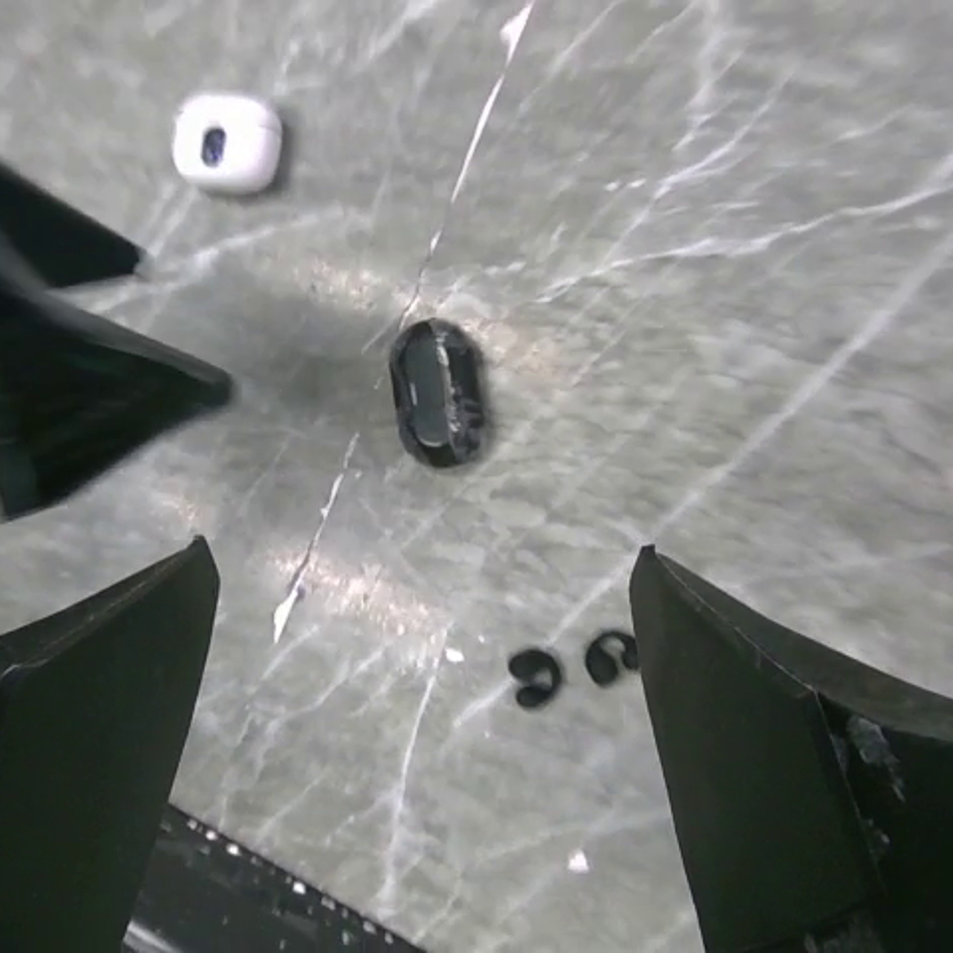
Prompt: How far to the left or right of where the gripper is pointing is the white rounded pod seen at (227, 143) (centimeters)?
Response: 10.3 left

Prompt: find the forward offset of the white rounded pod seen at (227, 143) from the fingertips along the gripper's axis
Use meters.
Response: 0.277

